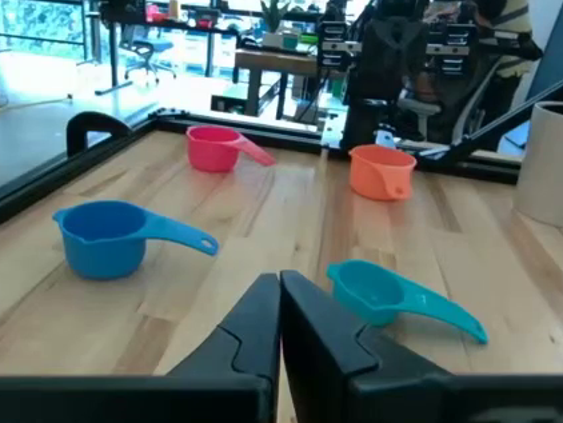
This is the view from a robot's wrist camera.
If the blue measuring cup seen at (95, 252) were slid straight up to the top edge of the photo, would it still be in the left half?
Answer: yes
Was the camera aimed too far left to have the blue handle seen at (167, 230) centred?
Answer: no
